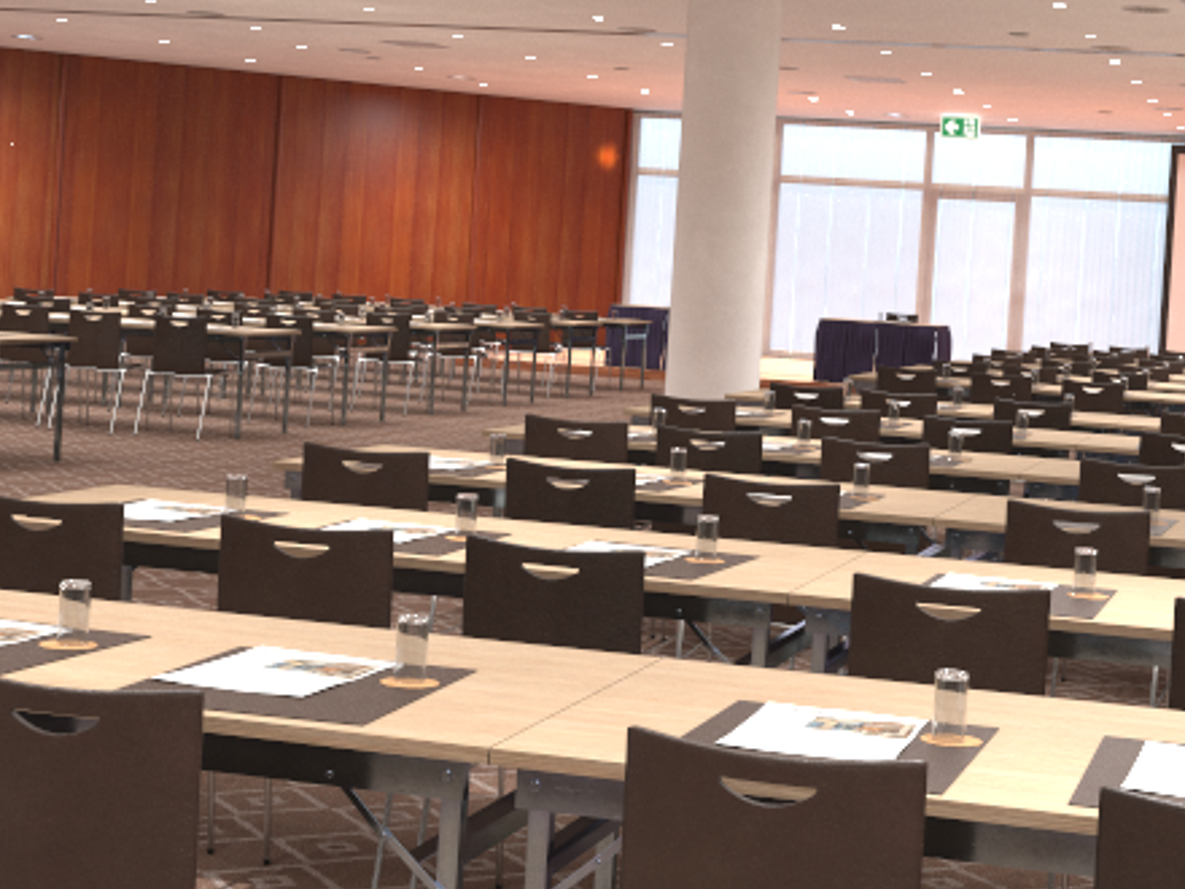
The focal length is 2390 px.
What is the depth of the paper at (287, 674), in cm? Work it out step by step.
Edges: (157, 677), (388, 665)
Actual size: about 40.6 cm
Apparent size = sqrt((388 - 157)^2 + (677 - 665)^2) = 231 px
Distance = focal length * actual size / apparent size = 2390 * 40.6 / 231 = 420.1 cm
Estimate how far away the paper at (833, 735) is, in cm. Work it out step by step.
Edges: (716, 742), (925, 726)
Actual size: about 34.6 cm
Apparent size = sqrt((925 - 716)^2 + (742 - 726)^2) = 210 px
Distance = focal length * actual size / apparent size = 2390 * 34.6 / 210 = 393.8 cm
